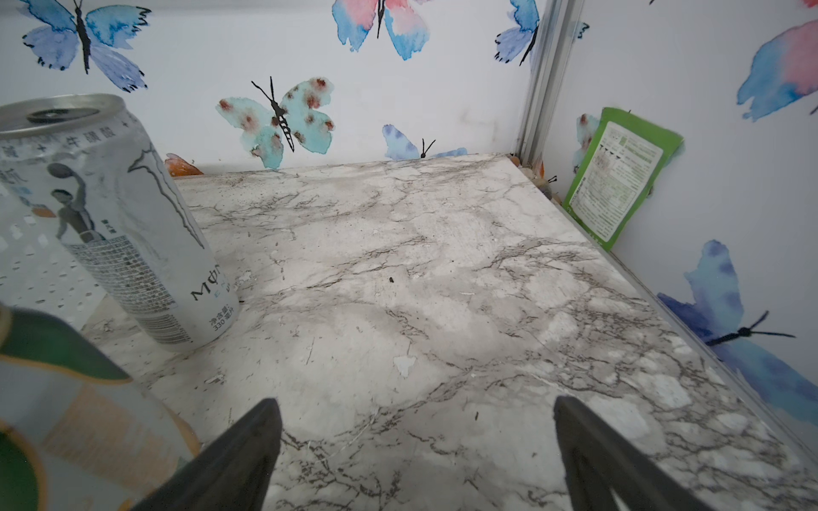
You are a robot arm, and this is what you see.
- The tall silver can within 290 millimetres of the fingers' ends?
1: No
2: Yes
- 2
